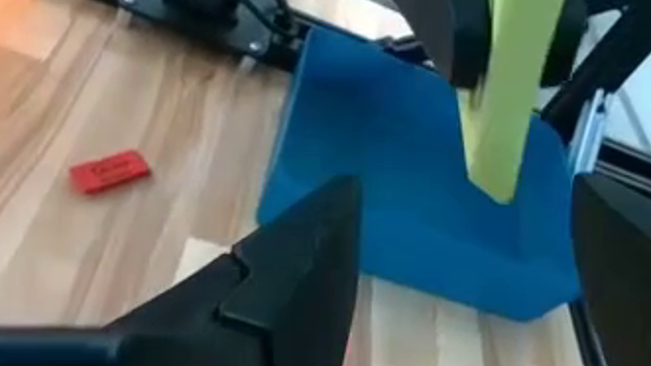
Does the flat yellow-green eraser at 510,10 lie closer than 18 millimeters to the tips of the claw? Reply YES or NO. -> NO
